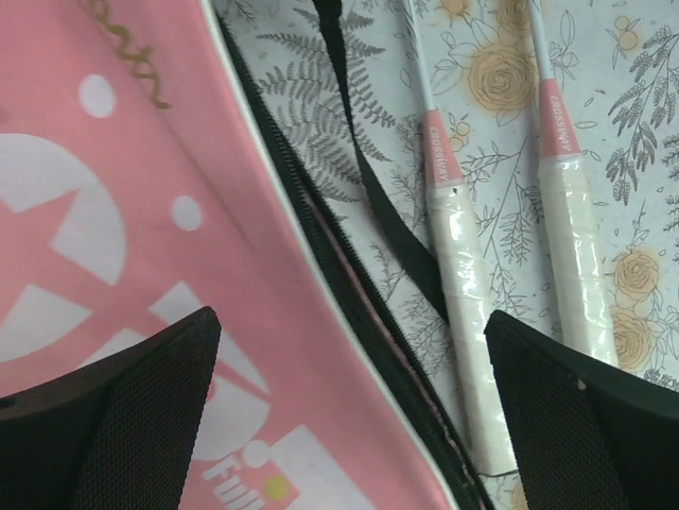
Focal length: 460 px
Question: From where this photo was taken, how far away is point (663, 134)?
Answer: 261 millimetres

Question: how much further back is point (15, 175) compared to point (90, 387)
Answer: 117 millimetres

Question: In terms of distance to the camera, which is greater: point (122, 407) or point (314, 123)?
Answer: Point (314, 123)

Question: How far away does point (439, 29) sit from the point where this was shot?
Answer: 273 millimetres

